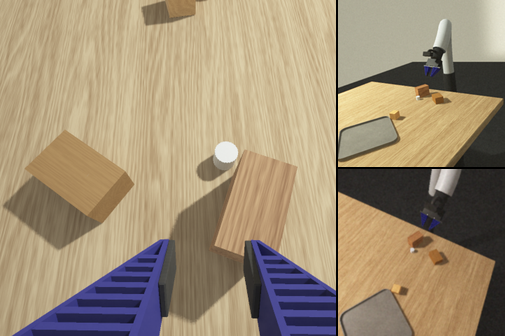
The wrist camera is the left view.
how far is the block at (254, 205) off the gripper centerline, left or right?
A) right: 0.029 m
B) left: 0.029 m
A
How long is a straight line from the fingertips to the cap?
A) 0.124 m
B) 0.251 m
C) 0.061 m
A
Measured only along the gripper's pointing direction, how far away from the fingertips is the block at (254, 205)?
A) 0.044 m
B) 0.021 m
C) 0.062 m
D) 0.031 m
C
